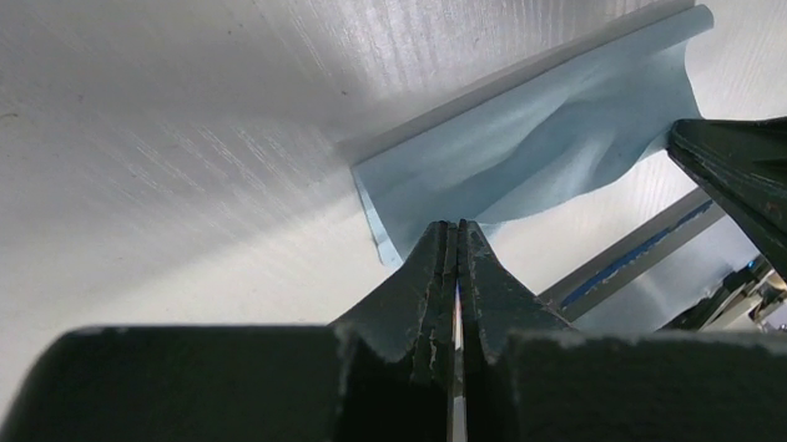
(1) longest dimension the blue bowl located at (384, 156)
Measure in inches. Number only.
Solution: no blue bowl visible
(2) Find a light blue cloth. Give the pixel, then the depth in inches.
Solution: (526, 145), 7.4 in
